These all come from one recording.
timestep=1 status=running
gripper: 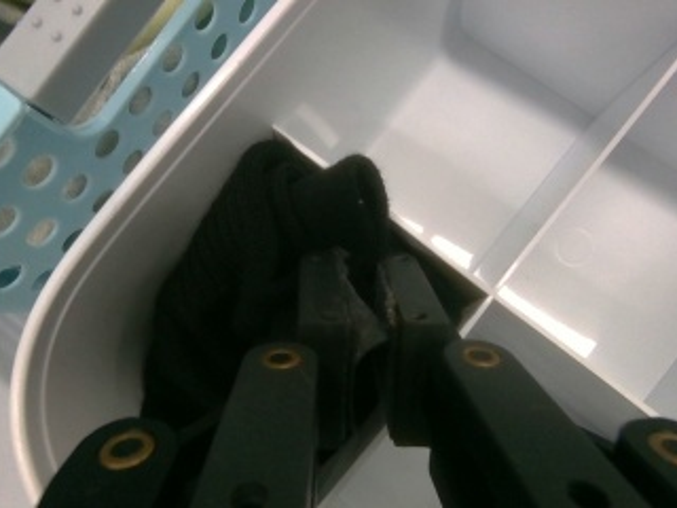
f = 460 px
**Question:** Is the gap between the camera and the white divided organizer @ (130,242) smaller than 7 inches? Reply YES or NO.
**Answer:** YES.

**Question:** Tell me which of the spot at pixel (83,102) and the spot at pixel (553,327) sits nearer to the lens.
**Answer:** The spot at pixel (83,102).

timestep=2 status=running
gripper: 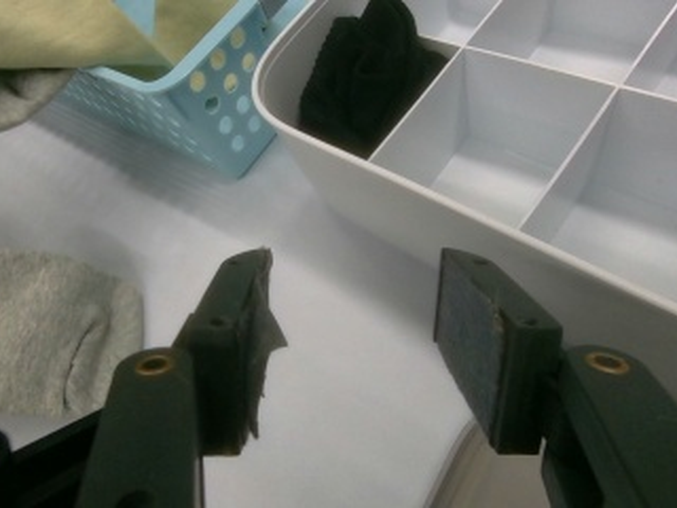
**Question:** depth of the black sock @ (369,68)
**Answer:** 7.5 inches.

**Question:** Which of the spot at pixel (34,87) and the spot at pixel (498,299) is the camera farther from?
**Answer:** The spot at pixel (34,87).

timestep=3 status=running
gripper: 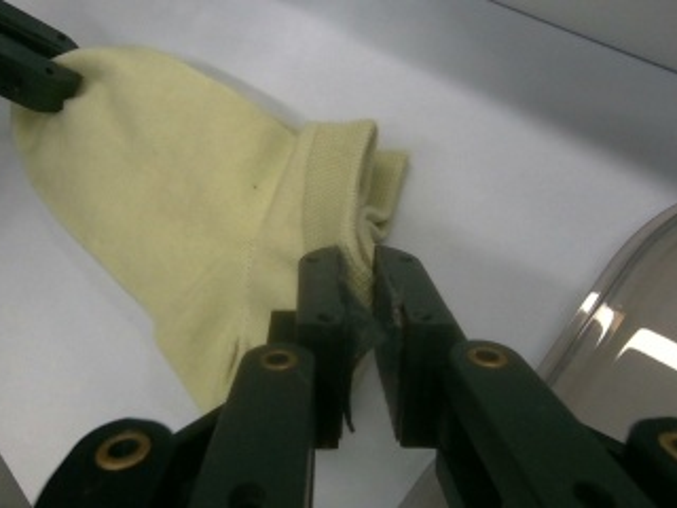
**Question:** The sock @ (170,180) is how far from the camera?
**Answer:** 6.3 inches.

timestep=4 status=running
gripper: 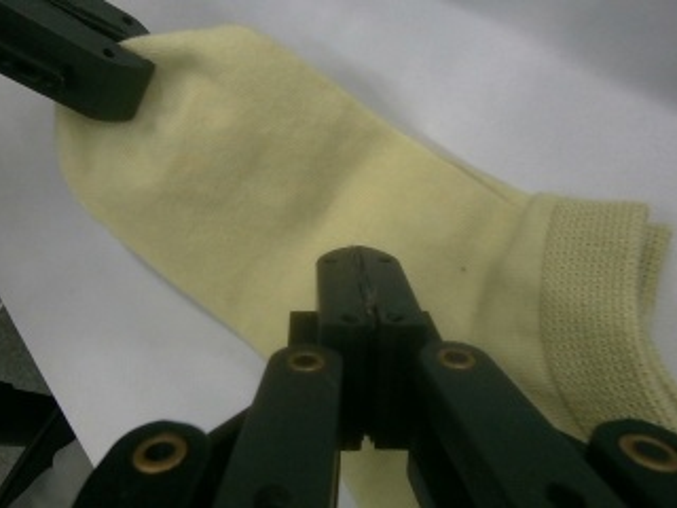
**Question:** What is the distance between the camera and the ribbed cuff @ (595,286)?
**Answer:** 4.1 inches.

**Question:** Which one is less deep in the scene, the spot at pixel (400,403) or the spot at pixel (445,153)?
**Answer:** The spot at pixel (400,403).

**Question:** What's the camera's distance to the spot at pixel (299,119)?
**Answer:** 5.8 inches.

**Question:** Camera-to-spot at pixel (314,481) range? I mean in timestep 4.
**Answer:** 1.8 inches.

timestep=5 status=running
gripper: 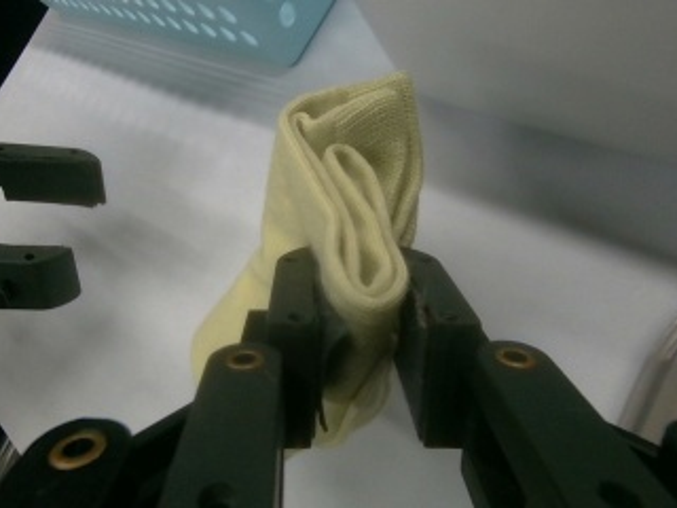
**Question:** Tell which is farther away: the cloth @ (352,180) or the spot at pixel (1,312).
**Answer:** The spot at pixel (1,312).

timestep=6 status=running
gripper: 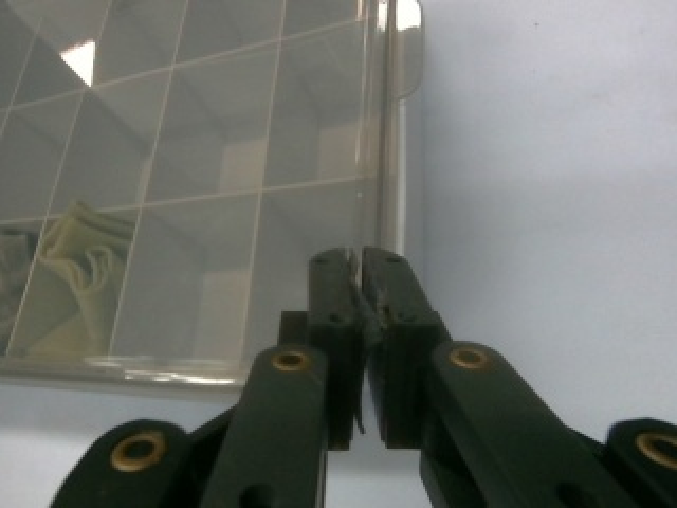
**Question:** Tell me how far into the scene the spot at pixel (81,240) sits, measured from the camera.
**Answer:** 8.1 inches.

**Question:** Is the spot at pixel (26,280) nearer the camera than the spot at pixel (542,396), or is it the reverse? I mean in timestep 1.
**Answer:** The spot at pixel (542,396).

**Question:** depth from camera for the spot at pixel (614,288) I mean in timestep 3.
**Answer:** 4.7 inches.

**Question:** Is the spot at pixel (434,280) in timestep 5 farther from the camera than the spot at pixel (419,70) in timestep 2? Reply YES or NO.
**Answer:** NO.

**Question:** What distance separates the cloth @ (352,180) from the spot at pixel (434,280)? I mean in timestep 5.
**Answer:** 1.0 inches.

